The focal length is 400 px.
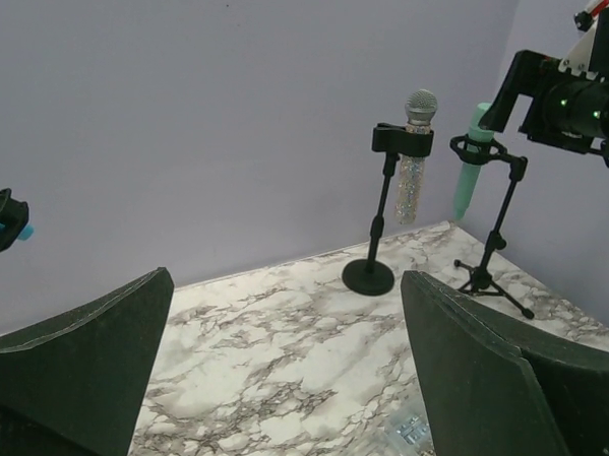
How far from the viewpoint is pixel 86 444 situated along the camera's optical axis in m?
0.09

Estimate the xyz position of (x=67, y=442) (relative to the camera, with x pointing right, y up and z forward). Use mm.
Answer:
(-51, -46, 84)

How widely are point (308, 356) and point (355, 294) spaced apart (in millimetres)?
189

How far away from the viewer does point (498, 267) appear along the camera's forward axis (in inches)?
35.75

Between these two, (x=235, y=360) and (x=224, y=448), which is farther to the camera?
(x=235, y=360)

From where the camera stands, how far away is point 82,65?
54.6 cm

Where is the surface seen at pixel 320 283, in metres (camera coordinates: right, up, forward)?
(0.033, -0.116, 0.822)

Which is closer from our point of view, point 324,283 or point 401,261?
point 324,283

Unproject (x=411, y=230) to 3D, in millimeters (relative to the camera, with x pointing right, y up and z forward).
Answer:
(275, -6, 1026)

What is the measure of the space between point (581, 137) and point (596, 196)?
1.172ft

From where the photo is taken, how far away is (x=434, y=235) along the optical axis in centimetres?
101.2

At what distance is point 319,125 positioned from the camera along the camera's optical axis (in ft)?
2.50

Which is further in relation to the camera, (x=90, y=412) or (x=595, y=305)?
(x=595, y=305)

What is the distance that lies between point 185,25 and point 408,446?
26.38 inches

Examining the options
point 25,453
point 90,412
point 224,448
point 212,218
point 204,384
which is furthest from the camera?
point 212,218

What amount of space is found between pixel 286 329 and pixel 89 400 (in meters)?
0.63

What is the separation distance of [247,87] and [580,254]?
74.6cm

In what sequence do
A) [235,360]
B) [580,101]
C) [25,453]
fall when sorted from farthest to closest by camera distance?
[235,360], [580,101], [25,453]

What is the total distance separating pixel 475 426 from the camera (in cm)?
8.8

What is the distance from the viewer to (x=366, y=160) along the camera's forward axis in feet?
2.82

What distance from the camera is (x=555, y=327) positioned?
749 mm

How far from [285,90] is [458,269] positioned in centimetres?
54.1

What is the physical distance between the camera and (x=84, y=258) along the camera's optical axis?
0.68 m
